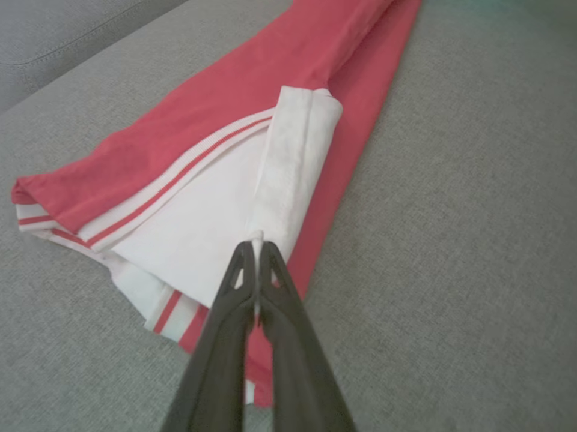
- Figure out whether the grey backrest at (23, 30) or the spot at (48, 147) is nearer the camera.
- The spot at (48, 147)
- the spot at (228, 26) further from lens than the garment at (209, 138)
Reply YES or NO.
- YES
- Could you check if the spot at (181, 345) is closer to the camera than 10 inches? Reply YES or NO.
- YES
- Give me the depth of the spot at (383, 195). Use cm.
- About 18 centimeters
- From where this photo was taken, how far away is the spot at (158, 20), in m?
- About 0.31 meters
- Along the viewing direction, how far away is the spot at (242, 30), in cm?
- About 27 centimeters
